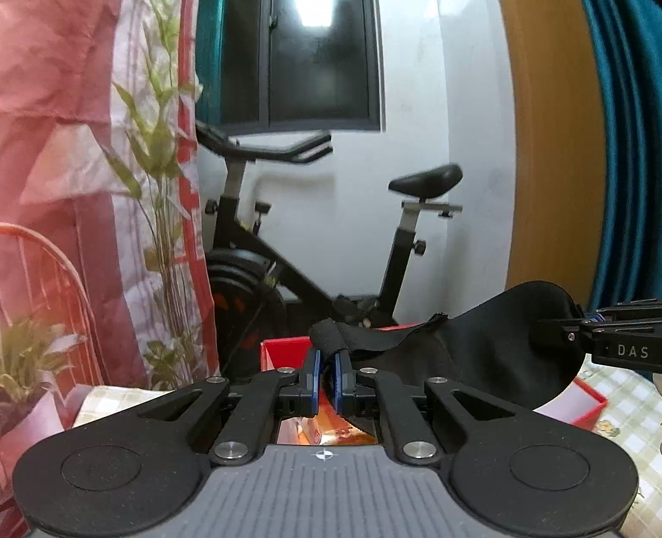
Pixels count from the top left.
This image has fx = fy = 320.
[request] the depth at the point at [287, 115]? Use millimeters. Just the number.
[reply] 1321
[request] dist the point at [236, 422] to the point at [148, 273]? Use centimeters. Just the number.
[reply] 68.4
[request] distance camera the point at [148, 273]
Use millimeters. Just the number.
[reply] 633
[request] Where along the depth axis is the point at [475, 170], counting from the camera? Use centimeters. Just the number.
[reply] 101.5
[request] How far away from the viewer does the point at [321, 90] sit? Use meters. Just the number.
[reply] 1.292
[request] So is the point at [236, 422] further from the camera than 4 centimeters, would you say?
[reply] Yes
